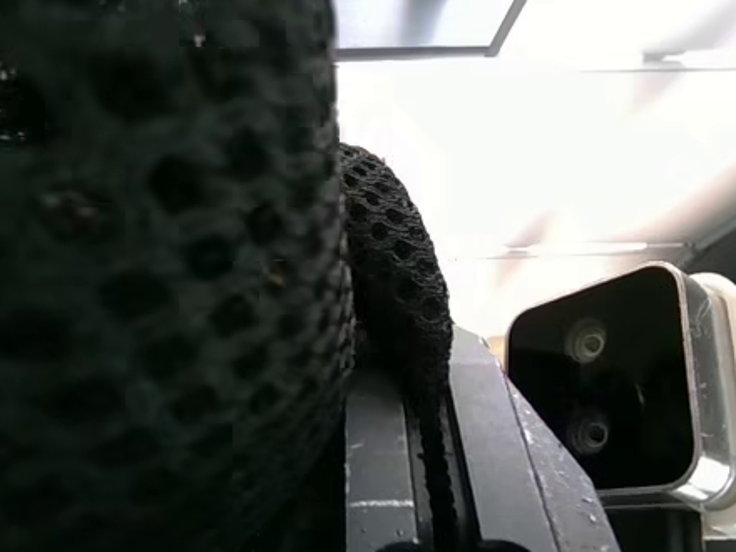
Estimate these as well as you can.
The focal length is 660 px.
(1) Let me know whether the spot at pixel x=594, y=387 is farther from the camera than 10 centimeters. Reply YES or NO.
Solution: YES
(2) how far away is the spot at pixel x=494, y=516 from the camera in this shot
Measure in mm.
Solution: Its depth is about 61 millimeters.
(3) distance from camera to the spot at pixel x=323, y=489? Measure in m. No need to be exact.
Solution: About 0.06 meters from the camera.
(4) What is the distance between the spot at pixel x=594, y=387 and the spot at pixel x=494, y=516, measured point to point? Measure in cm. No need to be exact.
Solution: The distance is about 8 centimeters.
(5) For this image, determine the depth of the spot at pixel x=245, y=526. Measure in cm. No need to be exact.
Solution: It's about 7 centimeters away.
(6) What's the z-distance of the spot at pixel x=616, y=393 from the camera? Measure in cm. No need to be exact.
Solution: Depth: 13 centimeters.
